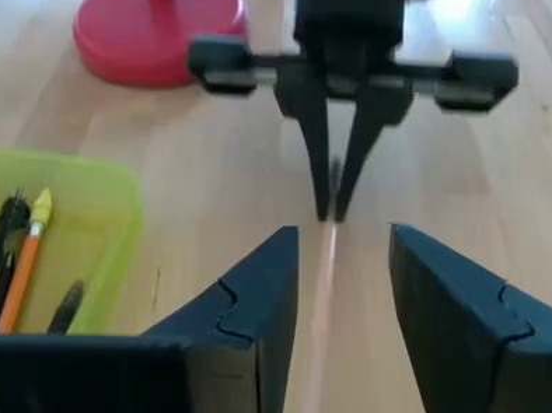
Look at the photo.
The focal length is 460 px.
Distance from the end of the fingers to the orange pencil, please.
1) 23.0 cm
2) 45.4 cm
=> 1
